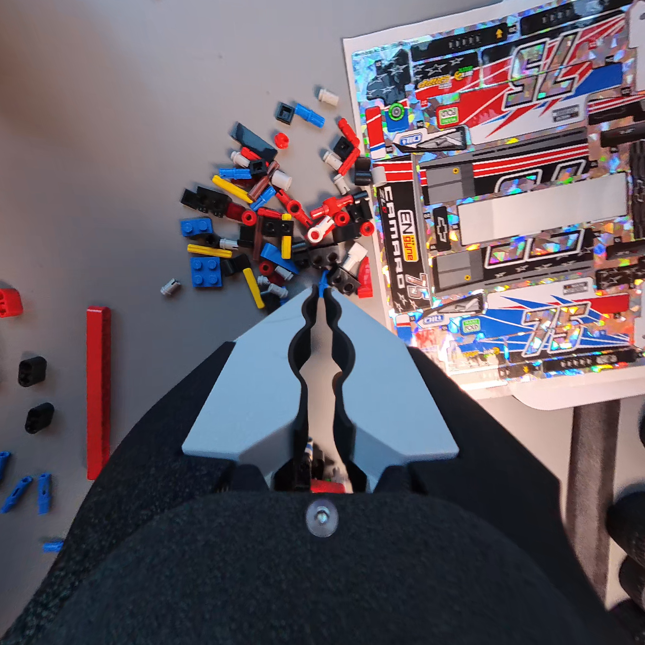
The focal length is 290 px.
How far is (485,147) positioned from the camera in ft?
0.49

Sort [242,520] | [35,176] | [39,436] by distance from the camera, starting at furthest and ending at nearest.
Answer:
[39,436]
[35,176]
[242,520]

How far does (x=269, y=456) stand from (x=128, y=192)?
0.527ft

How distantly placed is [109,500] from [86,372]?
0.15 m

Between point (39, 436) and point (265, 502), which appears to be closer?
point (265, 502)

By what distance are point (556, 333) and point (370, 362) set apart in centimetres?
14.1

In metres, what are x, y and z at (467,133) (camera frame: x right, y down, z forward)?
(0.076, -0.100, 0.149)

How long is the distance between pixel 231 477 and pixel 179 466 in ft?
0.04

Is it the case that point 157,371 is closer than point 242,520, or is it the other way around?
point 242,520

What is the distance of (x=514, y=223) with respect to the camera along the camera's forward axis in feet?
0.51

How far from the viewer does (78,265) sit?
15.8cm

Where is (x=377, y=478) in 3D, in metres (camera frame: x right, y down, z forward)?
(0.014, 0.039, 0.073)

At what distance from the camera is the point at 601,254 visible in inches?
6.04

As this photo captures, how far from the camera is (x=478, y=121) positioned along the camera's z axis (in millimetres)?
147

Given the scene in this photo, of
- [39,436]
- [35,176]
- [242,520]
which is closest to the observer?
[242,520]

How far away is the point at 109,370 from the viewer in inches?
6.58

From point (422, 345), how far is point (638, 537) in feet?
0.57

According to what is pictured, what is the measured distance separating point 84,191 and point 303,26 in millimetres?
142

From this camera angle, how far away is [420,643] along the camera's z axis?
0.04 meters

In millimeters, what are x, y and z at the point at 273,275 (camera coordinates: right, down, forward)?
(-27, -26, 160)

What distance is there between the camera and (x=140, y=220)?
155mm

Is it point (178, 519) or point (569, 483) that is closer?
point (178, 519)

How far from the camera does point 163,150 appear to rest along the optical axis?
0.15m
